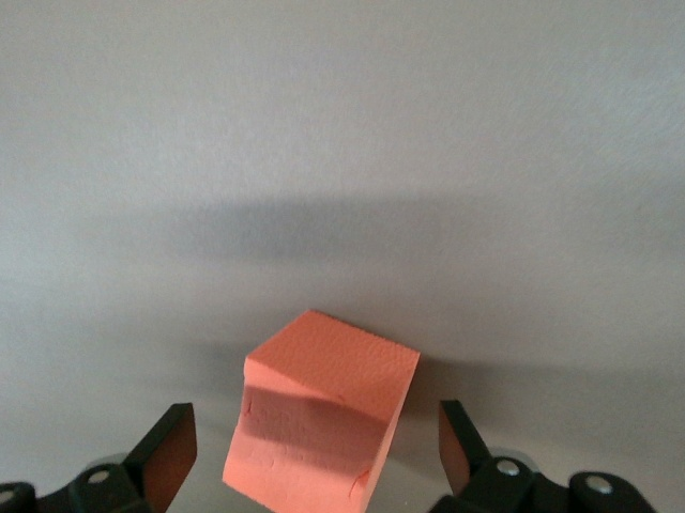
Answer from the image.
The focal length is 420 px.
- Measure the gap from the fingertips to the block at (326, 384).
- 0.015 m
